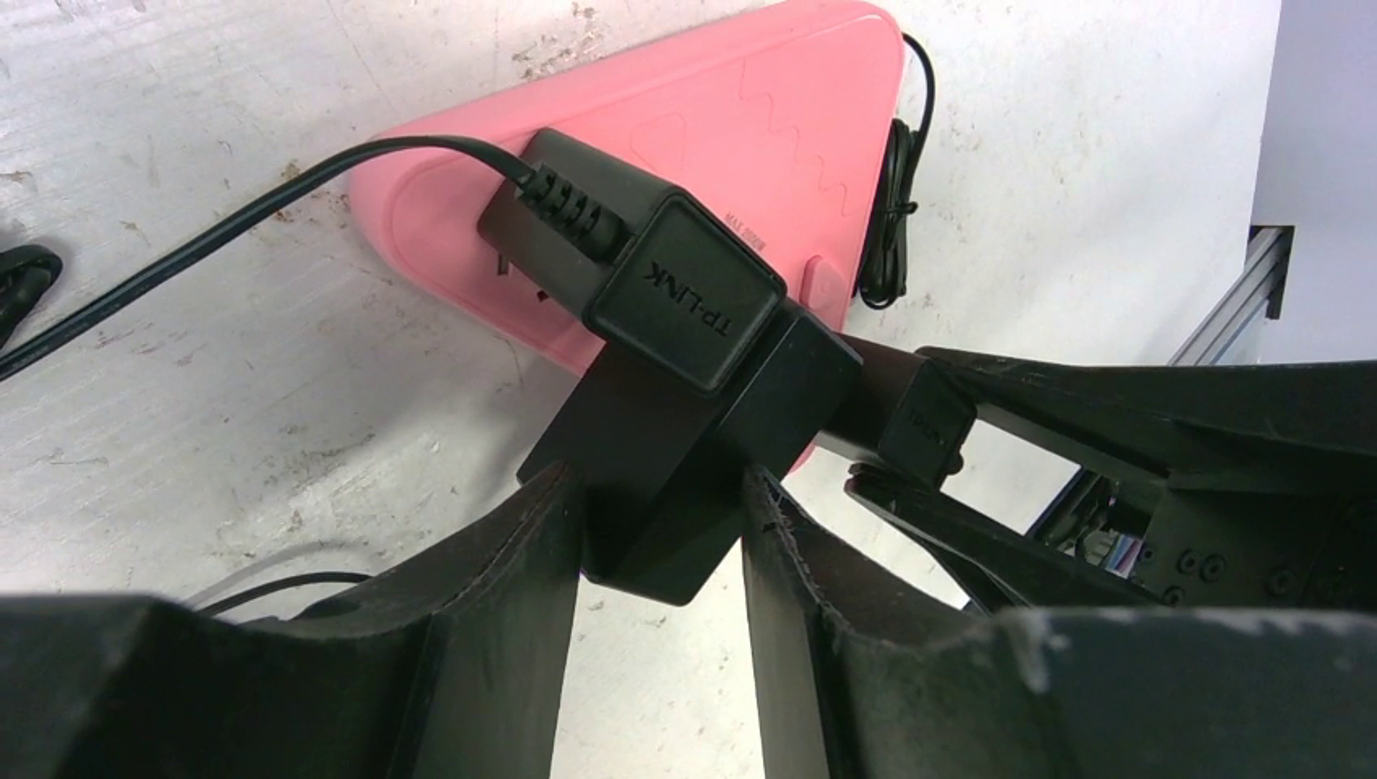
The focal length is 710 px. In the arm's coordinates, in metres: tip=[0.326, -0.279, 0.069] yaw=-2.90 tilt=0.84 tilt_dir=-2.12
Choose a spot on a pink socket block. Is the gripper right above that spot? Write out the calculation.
Pink socket block: pixel (742, 106)
Spot straight below the gripper: (660, 477)
Gap right in the image ~ 0.037 m
Gap up in the image ~ 0.076 m
Image right, in the arm's axes = (cos(yaw), sin(yaw)) = (cos(-2.90), sin(-2.90)) = (-0.971, -0.239)
Image up, in the arm's axes = (-sin(yaw), cos(yaw)) = (0.239, -0.971)
Move = gap right * image right + gap up * image up = 0.037 * (-0.971, -0.239) + 0.076 * (0.239, -0.971) = (-0.018, -0.083) m
Target = tip + move = (0.326, -0.279) + (-0.018, -0.083) = (0.308, -0.362) m
Distance to move = sqrt((-0.018)**2 + (-0.083)**2) = 0.085 m
Lined up (within 0.02 m)? 0.085 >= 0.02, so no
